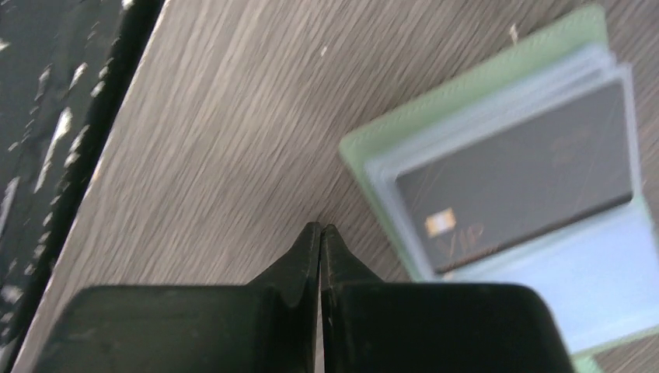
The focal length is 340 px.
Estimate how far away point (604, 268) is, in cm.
14.8
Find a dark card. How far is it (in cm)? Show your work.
Position in the image: (536, 178)
Edge pixels: (416, 230), (626, 138)
Size in pixels = sqrt((626 - 416)^2 + (230 - 138)^2) = 229 px
Actual size ≈ 8.6 cm
Distance = focal length * actual size / size in pixels = 340 * 8.6 / 229 = 12.8 cm
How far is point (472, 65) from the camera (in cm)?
12.9
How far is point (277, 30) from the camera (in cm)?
12.5
